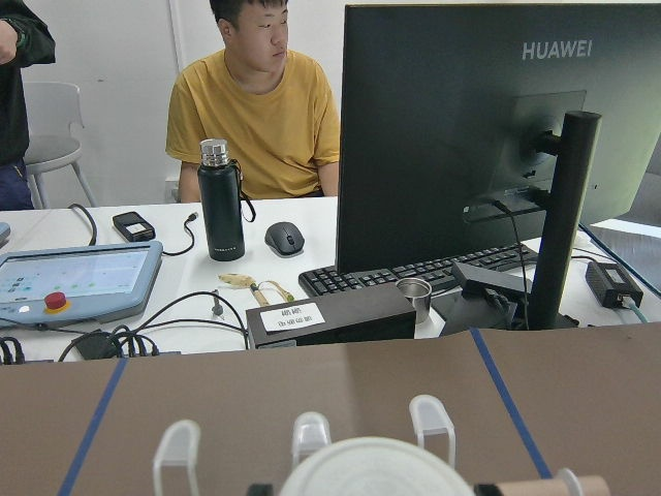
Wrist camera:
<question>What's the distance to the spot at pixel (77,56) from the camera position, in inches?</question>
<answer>82.7</answer>
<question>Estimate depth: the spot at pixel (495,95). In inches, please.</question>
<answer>22.1</answer>
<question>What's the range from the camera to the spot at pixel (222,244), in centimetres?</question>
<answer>90.9</answer>
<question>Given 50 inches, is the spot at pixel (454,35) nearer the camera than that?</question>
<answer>yes</answer>
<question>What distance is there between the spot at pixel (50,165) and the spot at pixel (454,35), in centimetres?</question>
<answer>160.5</answer>
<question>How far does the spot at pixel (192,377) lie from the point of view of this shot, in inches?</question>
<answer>19.8</answer>
